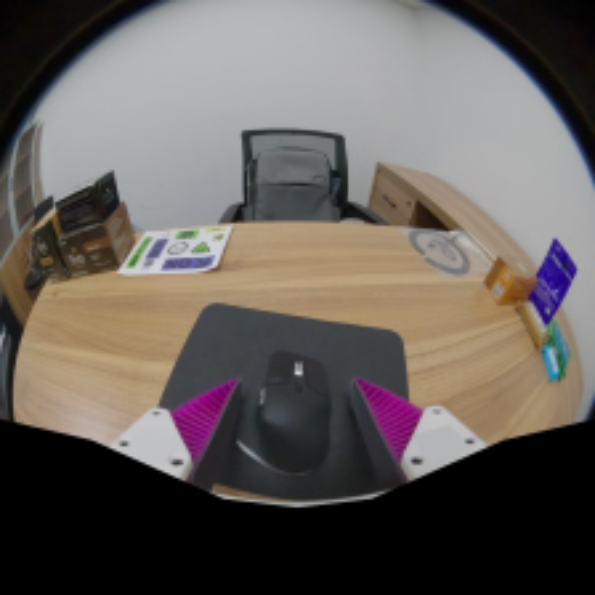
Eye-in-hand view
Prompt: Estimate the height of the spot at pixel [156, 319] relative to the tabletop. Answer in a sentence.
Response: Its height is 0.000 metres.

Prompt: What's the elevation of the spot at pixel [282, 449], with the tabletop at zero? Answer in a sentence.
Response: Its height is 0.035 metres.

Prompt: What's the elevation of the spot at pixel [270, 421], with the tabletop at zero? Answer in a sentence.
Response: It's 0.045 metres up.

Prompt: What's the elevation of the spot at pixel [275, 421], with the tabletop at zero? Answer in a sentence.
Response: Its height is 0.045 metres.

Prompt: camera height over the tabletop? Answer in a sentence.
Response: It's 0.224 metres up.

